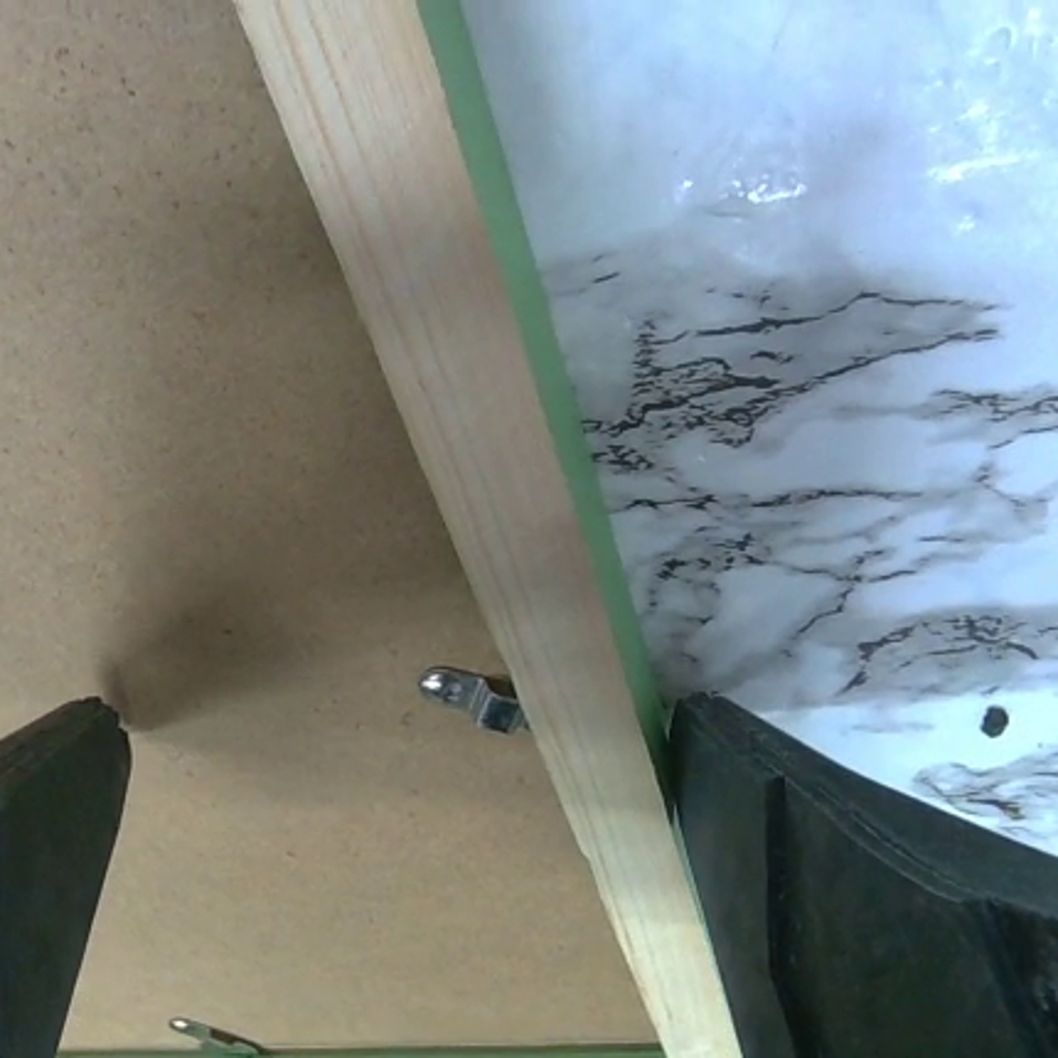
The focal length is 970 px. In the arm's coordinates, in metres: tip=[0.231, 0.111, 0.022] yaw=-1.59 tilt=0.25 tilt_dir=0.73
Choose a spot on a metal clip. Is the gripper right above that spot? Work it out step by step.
Metal clip: at (481, 695)
Spot straight below the gripper: (401, 699)
Gap right in the image ≈ 0.013 m
Gap up in the image ≈ 0.004 m
Image right, in the arm's axes = (cos(yaw), sin(yaw)) = (cos(-1.59), sin(-1.59)) = (-0.019, -1.000)
Image up, in the arm's axes = (-sin(yaw), cos(yaw)) = (1.000, -0.019)
Move = gap right × image right + gap up × image up = 0.013 × (-0.019, -1.000) + 0.004 × (1.000, -0.019) = (0.004, -0.013) m
Goal = tip + move = (0.231, 0.111) + (0.004, -0.013) = (0.235, 0.098) m
Length of the move = √(0.004² + (-0.013)²) = 0.014 m
Lined up (within 0.02 m)? 0.014 < 0.02, so yes
